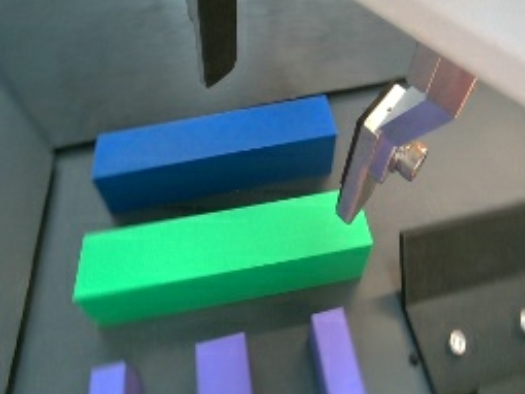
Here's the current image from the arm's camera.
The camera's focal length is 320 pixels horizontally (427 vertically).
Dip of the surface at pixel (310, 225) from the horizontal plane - 0°
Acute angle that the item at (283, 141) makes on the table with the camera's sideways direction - 9°
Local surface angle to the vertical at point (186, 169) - 0°
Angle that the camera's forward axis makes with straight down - 36°
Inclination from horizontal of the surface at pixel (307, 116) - 0°
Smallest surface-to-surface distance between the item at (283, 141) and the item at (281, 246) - 3.8 cm
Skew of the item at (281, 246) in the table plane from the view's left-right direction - 8°
